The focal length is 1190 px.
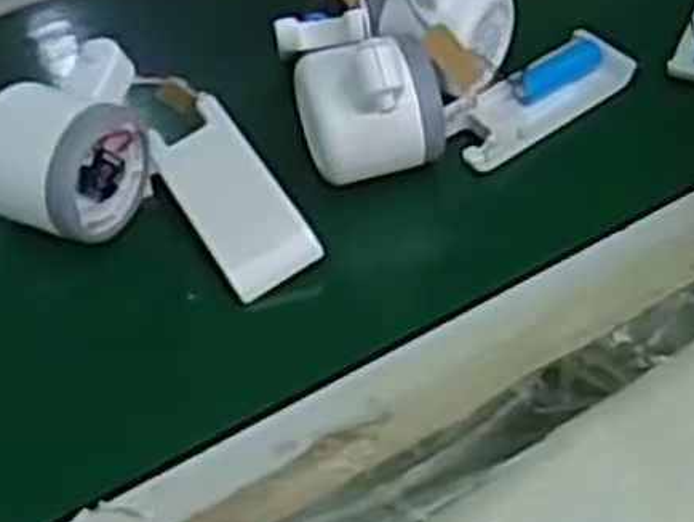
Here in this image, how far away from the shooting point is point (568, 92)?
0.56m

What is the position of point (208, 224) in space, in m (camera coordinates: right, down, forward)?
(-0.057, -0.015, 0.508)

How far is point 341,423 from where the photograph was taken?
443mm

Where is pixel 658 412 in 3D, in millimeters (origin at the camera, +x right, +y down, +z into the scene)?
(112, 55, 424)

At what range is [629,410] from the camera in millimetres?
427

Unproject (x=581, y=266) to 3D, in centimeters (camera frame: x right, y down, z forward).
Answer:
(9.7, 0.2, 48.7)

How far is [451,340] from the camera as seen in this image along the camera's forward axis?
1.541ft

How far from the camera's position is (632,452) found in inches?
16.22

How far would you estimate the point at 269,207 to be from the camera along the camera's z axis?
503 mm

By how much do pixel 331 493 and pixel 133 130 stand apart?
0.19 meters

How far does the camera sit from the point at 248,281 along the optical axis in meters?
0.49

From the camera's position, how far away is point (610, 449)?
41.5 cm

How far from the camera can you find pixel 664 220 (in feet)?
1.62

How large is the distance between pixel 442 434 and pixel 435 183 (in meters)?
0.14
